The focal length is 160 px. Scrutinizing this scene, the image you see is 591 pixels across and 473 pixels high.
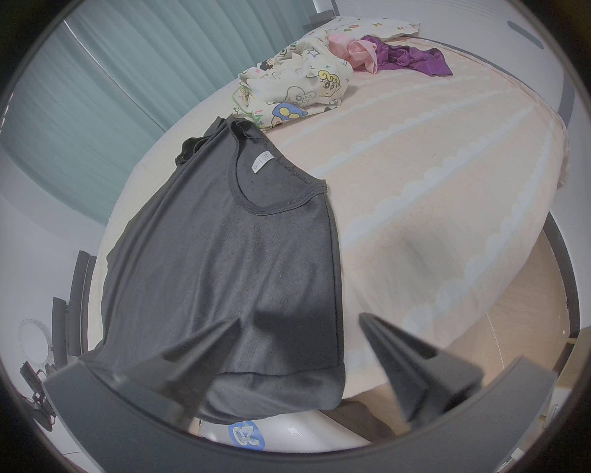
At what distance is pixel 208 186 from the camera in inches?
8.35

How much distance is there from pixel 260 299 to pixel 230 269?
4.4 centimetres

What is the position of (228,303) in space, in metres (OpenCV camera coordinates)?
(-0.057, 0.058, 0.127)

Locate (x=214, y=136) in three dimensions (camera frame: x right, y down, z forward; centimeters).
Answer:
(-16.5, -20.3, 27.1)

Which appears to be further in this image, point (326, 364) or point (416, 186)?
point (416, 186)

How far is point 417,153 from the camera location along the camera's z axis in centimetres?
12.2

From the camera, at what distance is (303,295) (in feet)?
0.36

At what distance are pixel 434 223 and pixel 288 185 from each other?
0.13 meters

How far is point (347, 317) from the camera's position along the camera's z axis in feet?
0.32

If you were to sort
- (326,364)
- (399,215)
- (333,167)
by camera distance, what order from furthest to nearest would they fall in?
(333,167) → (399,215) → (326,364)

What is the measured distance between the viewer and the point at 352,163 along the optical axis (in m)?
0.14

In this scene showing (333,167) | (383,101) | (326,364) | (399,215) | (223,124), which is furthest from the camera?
(223,124)

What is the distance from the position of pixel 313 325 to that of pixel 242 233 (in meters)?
0.10

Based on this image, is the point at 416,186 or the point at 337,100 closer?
the point at 416,186

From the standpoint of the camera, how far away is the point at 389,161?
12.9cm

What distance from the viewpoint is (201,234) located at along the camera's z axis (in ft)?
0.57

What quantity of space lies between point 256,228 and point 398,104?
255mm

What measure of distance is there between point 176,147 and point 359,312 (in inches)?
25.50

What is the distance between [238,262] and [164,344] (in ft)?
0.48

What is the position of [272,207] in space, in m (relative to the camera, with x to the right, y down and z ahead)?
(-0.022, -0.029, 0.152)

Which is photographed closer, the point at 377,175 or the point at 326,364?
the point at 326,364

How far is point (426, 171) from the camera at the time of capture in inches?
4.42

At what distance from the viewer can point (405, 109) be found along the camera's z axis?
0.15 metres
